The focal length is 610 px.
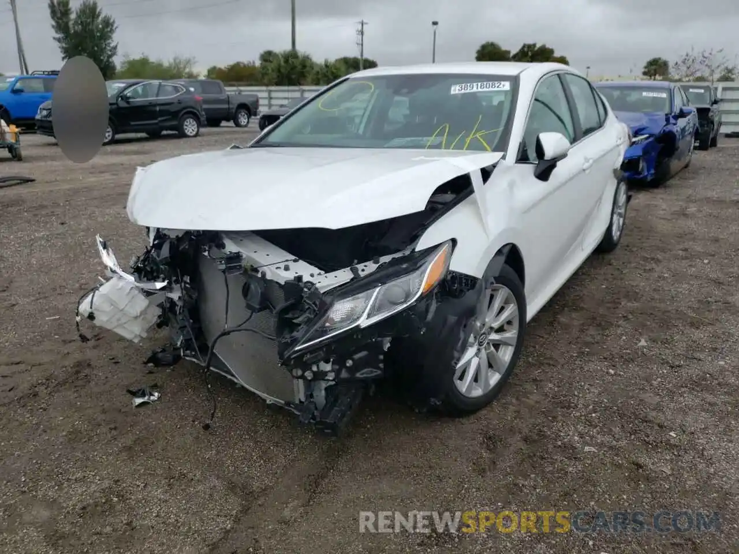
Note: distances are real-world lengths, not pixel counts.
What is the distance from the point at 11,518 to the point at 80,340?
5.69 feet

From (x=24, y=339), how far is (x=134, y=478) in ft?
6.26

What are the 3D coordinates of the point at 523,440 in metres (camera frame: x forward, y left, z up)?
(2.85, -0.72, -0.77)

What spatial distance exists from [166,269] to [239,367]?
22.8 inches

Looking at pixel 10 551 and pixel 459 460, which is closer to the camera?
pixel 10 551

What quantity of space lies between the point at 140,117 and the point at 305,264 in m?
15.4

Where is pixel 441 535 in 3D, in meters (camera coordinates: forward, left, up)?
(2.29, -0.27, -0.98)

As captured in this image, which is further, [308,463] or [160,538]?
[308,463]

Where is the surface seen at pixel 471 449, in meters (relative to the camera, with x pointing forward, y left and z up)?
(2.78, -0.47, -0.79)

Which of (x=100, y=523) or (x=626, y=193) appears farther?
(x=626, y=193)

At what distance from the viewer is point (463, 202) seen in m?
2.77

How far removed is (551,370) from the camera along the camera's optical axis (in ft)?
11.6

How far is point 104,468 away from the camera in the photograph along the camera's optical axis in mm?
2686

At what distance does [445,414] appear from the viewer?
292 centimetres

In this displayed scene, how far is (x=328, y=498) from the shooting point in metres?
2.48

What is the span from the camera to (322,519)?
237cm

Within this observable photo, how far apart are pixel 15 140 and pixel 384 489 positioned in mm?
12204

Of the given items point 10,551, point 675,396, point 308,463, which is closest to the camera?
point 10,551

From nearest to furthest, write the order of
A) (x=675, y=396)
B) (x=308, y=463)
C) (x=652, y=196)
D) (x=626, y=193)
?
(x=308, y=463), (x=675, y=396), (x=626, y=193), (x=652, y=196)

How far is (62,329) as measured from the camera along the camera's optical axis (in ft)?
13.5

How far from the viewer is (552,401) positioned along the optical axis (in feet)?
10.5

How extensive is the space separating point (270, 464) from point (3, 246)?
4.90 m

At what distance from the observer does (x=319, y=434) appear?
2.70 metres
